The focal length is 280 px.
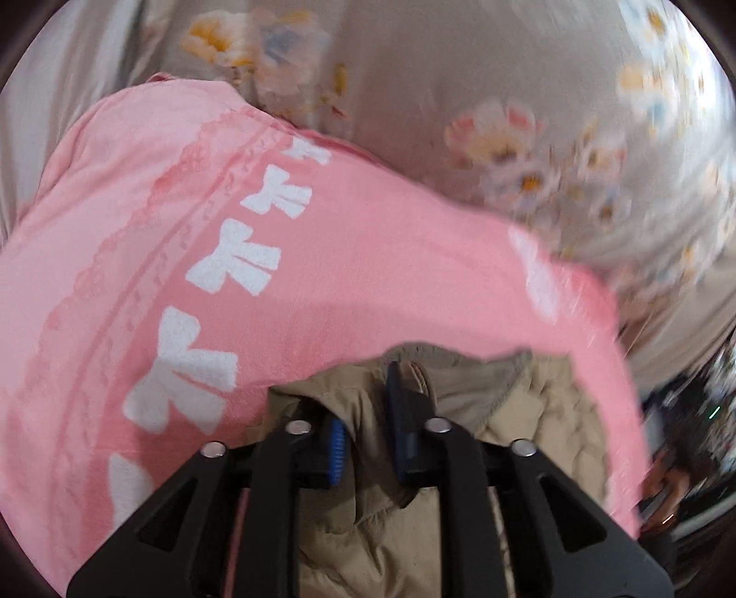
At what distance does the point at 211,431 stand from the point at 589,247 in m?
0.991

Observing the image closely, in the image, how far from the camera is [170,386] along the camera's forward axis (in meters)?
0.189

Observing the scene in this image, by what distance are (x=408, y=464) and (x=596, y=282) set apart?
102.3cm

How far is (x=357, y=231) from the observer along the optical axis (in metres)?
0.418

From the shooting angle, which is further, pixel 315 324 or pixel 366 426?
pixel 315 324

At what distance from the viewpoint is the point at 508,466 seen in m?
0.062

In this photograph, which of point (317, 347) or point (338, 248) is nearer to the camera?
point (317, 347)

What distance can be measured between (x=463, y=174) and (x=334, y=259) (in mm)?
378

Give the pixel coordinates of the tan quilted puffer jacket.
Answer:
(543,414)

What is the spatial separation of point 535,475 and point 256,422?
0.214 m

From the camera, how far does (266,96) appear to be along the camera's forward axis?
17.29 inches

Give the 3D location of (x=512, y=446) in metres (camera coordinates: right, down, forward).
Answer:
(0.042, 0.043, 0.067)

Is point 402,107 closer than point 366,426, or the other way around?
point 366,426

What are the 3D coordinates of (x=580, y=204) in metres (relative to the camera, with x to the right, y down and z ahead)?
(0.575, -0.254, 0.577)

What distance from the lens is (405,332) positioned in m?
0.343

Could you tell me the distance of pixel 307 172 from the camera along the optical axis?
17.32 inches

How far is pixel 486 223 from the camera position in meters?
0.638

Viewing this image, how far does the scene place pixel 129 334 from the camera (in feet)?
0.630
